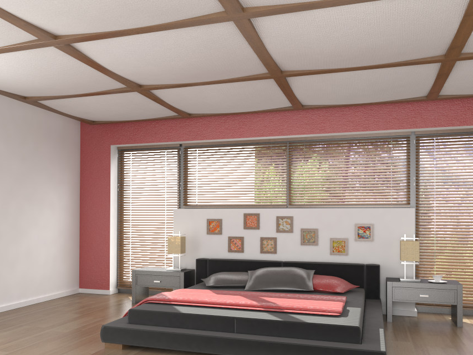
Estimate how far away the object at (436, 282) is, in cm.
510.2
